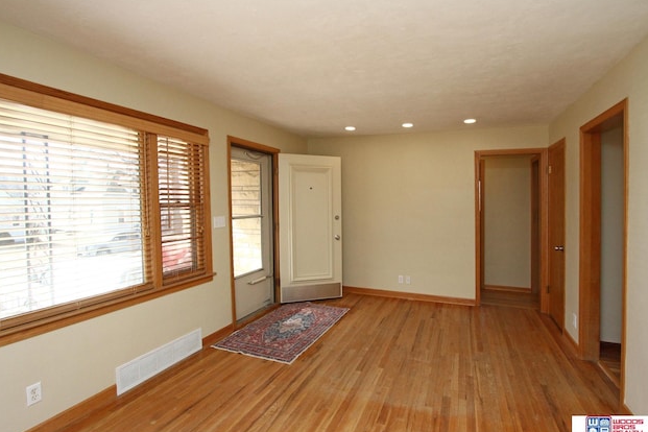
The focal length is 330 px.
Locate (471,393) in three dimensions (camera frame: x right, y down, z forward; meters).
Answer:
(1.09, 1.32, 2.47)

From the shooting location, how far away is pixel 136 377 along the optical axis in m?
2.56

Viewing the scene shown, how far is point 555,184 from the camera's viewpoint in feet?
12.8

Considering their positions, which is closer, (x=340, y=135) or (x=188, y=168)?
(x=188, y=168)

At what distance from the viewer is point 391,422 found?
7.08 ft

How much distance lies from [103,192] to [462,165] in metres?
4.17

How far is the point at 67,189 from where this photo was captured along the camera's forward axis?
7.11ft

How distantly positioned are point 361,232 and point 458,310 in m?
1.74

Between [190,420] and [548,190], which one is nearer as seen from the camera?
[190,420]

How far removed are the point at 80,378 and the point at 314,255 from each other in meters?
3.03

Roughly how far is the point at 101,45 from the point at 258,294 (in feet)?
10.3

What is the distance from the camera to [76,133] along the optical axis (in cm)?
221

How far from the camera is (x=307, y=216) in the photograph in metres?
4.73

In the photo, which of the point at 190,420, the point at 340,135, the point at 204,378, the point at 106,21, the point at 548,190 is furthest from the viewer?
the point at 340,135

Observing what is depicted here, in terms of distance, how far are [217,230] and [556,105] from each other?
3.69m

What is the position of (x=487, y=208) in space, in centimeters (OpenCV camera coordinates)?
(268, -13, 545)

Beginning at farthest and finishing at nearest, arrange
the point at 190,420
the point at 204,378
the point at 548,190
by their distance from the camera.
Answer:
the point at 548,190, the point at 204,378, the point at 190,420

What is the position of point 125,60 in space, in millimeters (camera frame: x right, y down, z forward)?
(-1384, -1089, 2316)

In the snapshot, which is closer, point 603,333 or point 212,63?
point 212,63

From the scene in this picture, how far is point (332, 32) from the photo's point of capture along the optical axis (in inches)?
75.4

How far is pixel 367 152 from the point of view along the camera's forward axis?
5.06 metres

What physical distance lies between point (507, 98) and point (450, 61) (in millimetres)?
1189

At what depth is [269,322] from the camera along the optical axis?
3909 millimetres
